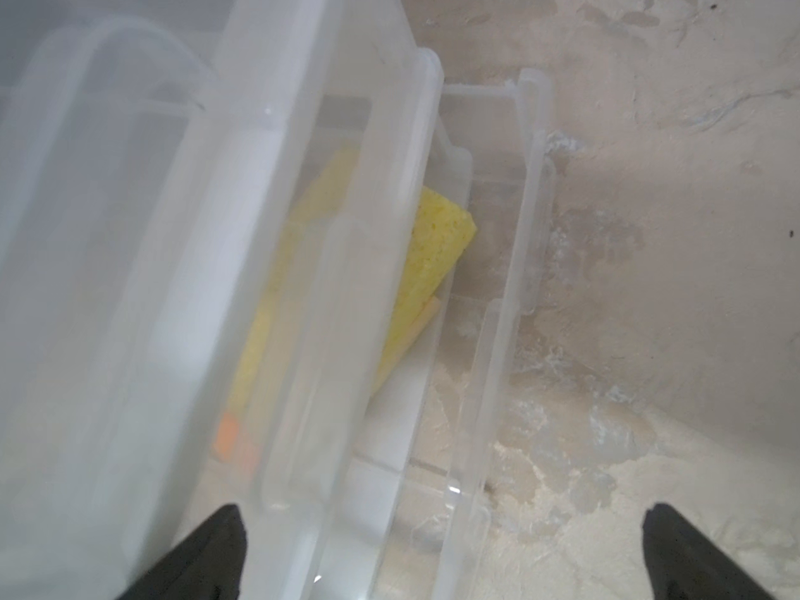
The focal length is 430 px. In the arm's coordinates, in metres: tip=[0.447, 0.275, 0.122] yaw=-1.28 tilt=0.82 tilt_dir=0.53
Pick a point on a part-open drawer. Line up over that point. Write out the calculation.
Part-open drawer: pixel (501, 337)
Going straight down, the gripper lands at: (504, 493)
Offset right in the image ~ 0.001 m
Offset up in the image ~ 0.066 m
Image right, in the arm's axes = (cos(yaw), sin(yaw)) = (cos(-1.28), sin(-1.28)) = (0.287, -0.958)
Image up, in the arm's axes = (-sin(yaw), cos(yaw)) = (0.958, 0.287)
Move = offset right * image right + offset up * image up = 0.001 * (0.287, -0.958) + 0.066 * (0.958, 0.287) = (0.064, 0.018) m
Target = tip + move = (0.447, 0.275) + (0.064, 0.018) = (0.511, 0.293) m
Length of the move = sqrt(0.064**2 + 0.018**2) = 0.066 m
Lined up already (within 0.02 m)? 0.066 >= 0.02, so no
